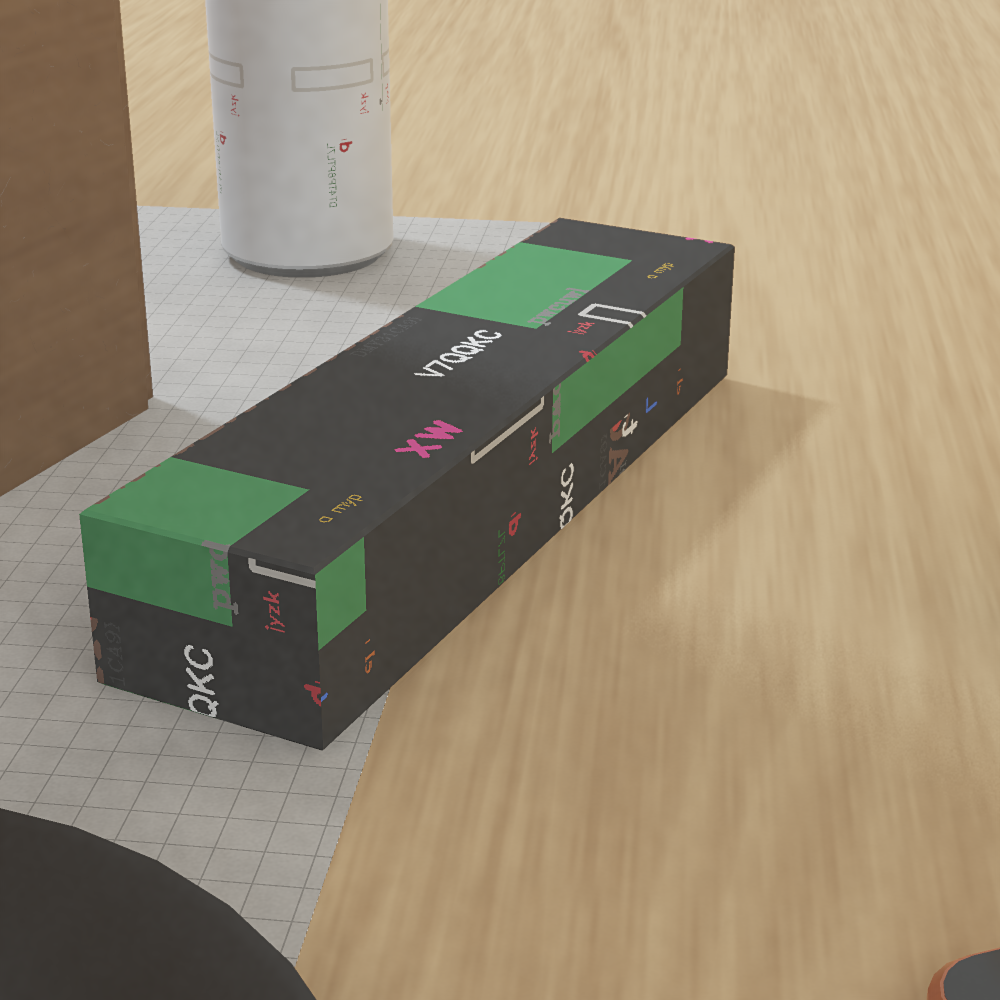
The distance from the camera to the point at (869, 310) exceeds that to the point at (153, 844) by 23.0 cm.
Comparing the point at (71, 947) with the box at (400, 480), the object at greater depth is the box at (400, 480).
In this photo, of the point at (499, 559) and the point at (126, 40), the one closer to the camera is the point at (499, 559).
